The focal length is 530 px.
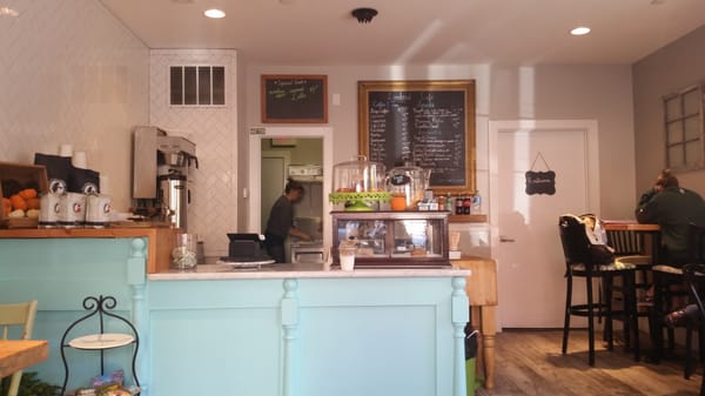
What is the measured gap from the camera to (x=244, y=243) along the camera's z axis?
2678mm

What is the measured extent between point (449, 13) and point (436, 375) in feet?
8.56

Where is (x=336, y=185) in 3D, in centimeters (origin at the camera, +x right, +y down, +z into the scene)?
(-9, -8, 310)

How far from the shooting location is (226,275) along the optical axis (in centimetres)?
245

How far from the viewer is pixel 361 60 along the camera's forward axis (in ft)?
16.5

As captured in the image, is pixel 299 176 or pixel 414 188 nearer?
pixel 414 188

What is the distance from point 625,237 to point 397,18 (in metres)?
2.80

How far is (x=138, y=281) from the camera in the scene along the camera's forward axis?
2395 mm

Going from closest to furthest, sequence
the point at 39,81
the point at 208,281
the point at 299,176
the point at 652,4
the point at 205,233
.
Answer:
the point at 208,281 → the point at 39,81 → the point at 652,4 → the point at 205,233 → the point at 299,176

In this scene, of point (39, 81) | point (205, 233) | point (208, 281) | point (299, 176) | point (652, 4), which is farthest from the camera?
point (299, 176)

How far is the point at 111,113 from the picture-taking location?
3824 millimetres

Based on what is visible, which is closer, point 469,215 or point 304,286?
point 304,286

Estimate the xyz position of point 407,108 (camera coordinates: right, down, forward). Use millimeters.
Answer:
(533, -871, 5176)

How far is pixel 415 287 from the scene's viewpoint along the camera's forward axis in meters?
2.54

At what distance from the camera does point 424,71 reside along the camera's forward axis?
17.1 feet

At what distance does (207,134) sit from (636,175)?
4.12m

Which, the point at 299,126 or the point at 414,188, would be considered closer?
the point at 414,188

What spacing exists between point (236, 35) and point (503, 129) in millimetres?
2681

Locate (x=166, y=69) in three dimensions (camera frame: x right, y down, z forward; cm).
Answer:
(-163, -112, 465)

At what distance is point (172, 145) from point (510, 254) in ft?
10.9

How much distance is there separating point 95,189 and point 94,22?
1339mm

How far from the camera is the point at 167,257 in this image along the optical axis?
2.61 metres

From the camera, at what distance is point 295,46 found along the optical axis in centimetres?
459
